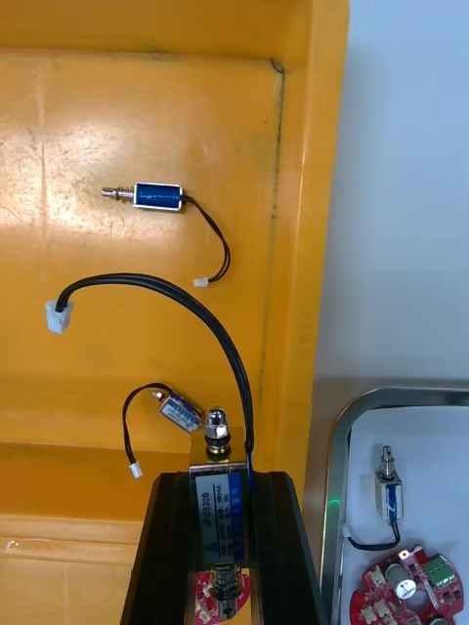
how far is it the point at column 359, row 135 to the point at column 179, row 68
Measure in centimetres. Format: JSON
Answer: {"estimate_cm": 12.1}
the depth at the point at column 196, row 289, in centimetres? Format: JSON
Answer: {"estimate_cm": 26.2}
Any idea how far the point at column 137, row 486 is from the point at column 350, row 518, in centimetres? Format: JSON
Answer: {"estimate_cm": 16.2}
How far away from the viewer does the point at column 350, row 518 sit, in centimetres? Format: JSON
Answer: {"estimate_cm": 28.6}
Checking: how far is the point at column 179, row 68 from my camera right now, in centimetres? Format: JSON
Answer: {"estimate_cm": 23.9}
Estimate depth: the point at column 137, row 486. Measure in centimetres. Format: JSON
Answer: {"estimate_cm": 24.6}
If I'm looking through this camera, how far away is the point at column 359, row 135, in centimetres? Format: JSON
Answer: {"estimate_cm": 24.5}
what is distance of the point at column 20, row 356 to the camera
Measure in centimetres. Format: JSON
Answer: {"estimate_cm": 27.2}
